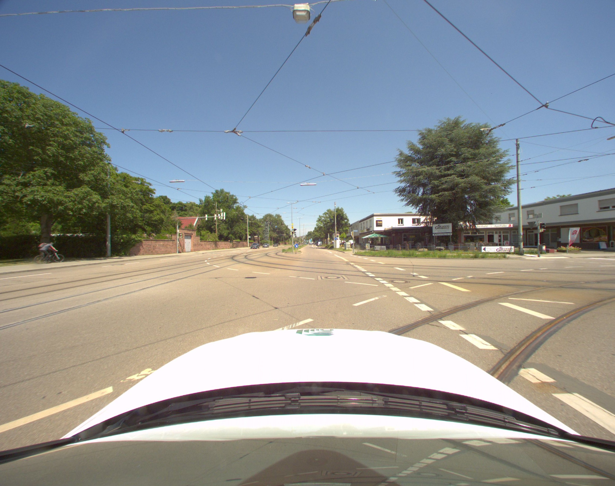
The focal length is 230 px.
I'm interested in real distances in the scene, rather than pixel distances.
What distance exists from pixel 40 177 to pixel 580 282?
32.3 meters

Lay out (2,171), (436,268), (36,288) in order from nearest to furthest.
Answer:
(36,288)
(436,268)
(2,171)

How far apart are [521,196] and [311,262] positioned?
896 inches

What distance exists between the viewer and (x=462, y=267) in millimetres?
13107

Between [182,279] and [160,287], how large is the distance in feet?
5.15

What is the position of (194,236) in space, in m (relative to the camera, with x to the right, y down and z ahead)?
(-20.88, -0.89, 41.03)

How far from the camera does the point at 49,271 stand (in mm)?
12811

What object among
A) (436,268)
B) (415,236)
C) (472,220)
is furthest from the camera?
(415,236)

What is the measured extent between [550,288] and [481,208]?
2576 cm

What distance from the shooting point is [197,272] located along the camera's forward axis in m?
12.0

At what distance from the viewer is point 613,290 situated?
6.81 m

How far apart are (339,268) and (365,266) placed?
5.98 feet

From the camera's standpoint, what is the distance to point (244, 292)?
6640 millimetres

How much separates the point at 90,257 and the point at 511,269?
112 ft

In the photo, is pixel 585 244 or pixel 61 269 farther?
pixel 585 244

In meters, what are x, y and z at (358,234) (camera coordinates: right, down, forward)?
(12.25, -1.77, 60.81)

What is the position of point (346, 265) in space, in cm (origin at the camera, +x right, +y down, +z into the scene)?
(216, 151, 1449)

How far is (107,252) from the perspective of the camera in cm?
2475

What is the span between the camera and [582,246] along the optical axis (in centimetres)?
3049

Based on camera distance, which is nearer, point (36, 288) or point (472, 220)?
point (36, 288)

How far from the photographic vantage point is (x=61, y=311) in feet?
16.7

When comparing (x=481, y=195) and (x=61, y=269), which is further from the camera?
(x=481, y=195)

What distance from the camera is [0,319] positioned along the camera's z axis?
4.62 meters
